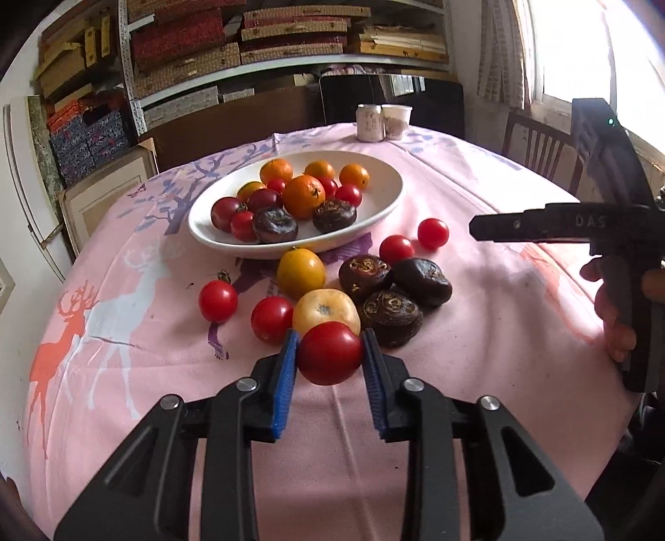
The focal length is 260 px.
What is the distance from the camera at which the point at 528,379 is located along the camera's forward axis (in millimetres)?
117

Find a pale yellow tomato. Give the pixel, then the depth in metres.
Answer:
(326, 310), 0.150 metres

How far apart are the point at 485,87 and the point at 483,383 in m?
1.757

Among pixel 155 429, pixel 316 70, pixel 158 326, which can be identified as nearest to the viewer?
pixel 155 429

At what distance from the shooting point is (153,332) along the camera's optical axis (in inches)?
7.09

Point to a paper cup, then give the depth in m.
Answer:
(396, 121), 0.510 m

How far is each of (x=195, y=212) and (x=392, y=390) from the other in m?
0.289

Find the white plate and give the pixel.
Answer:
[386,199]

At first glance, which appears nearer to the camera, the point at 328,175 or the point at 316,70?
the point at 328,175

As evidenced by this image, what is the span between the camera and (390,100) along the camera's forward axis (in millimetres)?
1125

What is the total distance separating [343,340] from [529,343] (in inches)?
5.61

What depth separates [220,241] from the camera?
25.4 centimetres

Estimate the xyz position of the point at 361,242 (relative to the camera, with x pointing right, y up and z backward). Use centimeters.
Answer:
(3.2, 3.1, -24.8)

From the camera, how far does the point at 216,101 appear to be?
0.975 metres

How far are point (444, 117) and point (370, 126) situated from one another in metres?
1.156

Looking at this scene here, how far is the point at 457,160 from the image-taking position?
1.336 feet

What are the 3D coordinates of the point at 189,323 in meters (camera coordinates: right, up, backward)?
(-0.115, -0.041, -0.187)

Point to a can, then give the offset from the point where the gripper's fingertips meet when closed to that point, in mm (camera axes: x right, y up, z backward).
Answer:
(369,123), offset (94, 380, -380)

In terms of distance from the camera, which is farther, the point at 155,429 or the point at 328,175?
the point at 328,175

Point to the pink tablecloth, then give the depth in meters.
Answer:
(477, 362), 0.138 meters

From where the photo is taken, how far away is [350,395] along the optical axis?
0.137m

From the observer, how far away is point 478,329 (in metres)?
0.157
